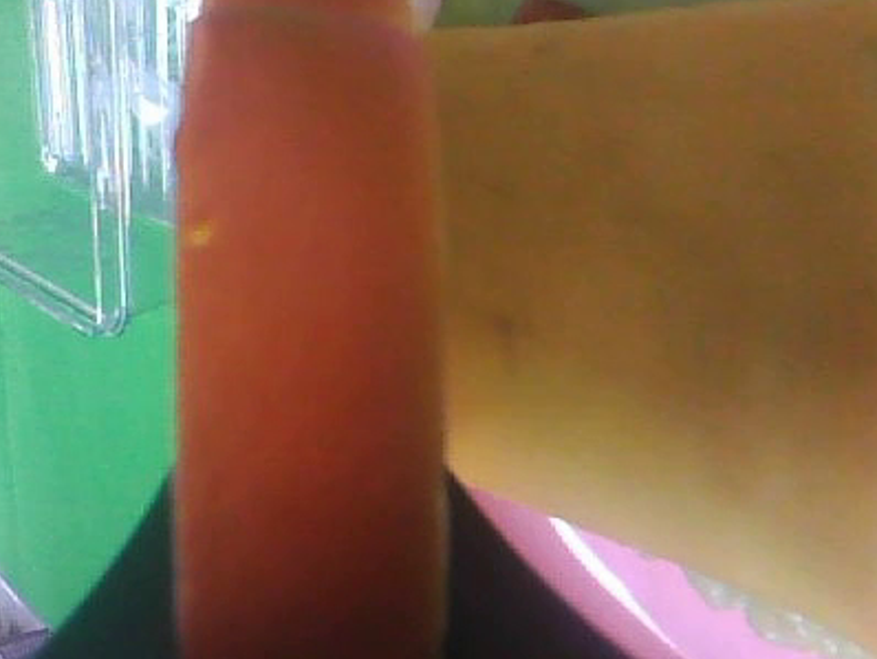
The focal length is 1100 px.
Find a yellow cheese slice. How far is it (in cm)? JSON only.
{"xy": [681, 184], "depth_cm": 14.7}
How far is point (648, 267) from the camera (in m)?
0.152
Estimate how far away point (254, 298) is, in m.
0.073
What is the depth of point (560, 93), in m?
0.159
